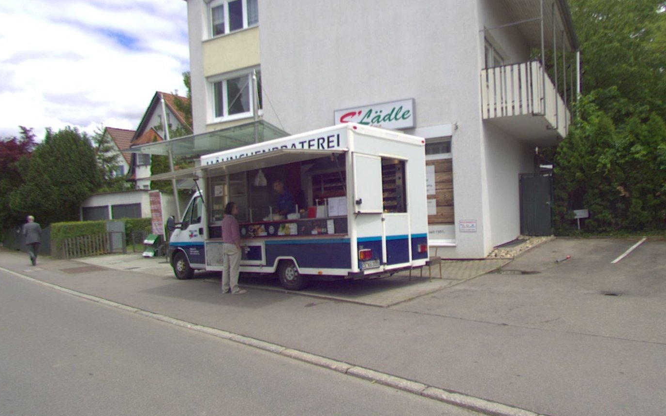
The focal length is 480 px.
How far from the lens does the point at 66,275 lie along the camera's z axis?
14.5 m

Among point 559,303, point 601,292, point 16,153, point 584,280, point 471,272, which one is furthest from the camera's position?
point 16,153

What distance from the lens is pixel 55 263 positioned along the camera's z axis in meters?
18.3

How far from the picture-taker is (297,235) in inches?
341

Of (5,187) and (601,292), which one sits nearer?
(601,292)

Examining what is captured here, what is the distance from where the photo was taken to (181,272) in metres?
11.5

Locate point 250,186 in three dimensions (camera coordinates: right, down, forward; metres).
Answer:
(-1.74, -0.43, 10.50)

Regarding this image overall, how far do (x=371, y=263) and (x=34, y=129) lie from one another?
2580 cm

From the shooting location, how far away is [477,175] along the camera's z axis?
39.0 feet

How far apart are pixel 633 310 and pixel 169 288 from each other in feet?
29.1

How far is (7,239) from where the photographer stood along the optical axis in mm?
30373

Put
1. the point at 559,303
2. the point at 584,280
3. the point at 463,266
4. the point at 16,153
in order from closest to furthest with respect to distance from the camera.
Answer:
the point at 559,303
the point at 584,280
the point at 463,266
the point at 16,153

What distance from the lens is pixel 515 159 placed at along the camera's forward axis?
15.6 metres

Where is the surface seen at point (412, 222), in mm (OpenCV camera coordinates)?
(1495, 262, 8883)

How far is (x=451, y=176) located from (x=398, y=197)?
11.5 ft

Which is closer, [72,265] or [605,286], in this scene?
[605,286]

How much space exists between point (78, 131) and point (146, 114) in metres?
10.4

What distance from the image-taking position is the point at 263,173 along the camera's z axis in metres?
10.7

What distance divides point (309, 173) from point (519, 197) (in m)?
8.62

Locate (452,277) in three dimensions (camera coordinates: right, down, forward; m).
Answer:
(2.49, 1.40, 9.82)

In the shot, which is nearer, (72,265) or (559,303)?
(559,303)

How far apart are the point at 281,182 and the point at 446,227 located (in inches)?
197

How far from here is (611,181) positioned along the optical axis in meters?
14.0
